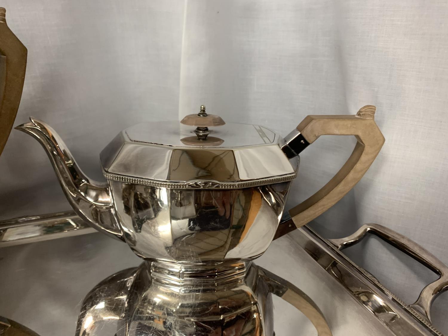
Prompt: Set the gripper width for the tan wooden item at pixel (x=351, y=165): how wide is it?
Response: 6.2 centimetres.

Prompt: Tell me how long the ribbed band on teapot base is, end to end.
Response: 7.3 centimetres.

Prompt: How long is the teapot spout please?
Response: 11.6 centimetres.

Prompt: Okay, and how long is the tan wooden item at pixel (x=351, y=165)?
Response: 10.7 centimetres.

